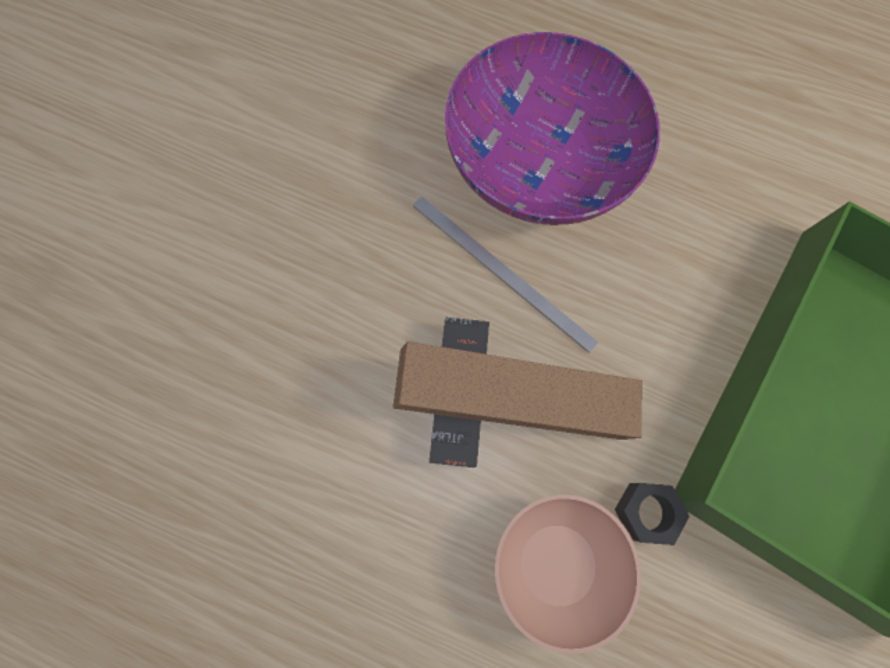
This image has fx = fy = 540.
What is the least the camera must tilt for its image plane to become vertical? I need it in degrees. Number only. 75
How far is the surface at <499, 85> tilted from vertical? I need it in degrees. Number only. 46
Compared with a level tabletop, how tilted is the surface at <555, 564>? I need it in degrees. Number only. 0
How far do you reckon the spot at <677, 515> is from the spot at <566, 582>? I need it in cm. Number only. 8.7
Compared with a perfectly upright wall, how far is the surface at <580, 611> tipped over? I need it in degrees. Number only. 47
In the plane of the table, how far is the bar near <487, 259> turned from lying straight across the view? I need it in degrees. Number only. 42
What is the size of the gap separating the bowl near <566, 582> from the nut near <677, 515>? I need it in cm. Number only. 1.2
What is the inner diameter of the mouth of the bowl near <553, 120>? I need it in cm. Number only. 15.7
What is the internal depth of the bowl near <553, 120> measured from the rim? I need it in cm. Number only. 4.6
